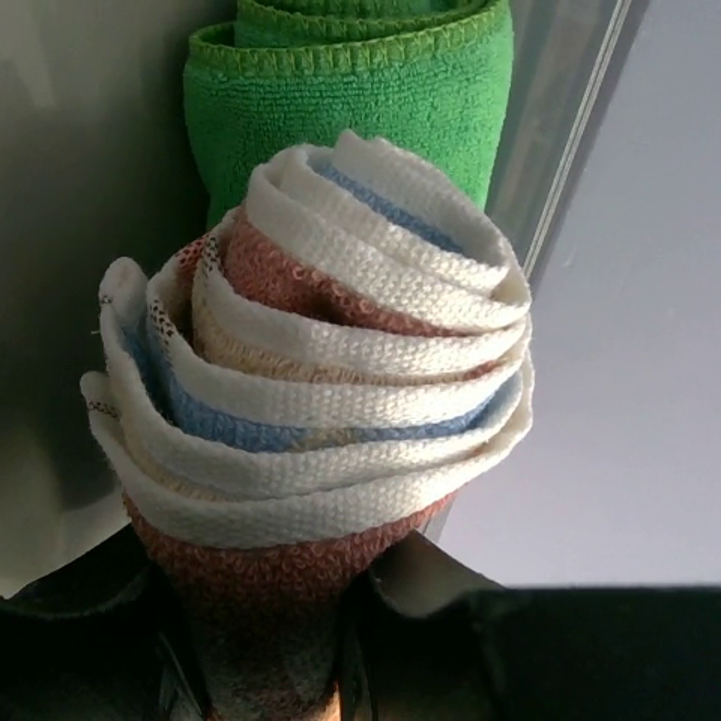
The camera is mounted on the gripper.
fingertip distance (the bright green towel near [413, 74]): 9.4 centimeters
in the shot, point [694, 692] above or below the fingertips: below
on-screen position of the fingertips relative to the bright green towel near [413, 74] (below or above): below
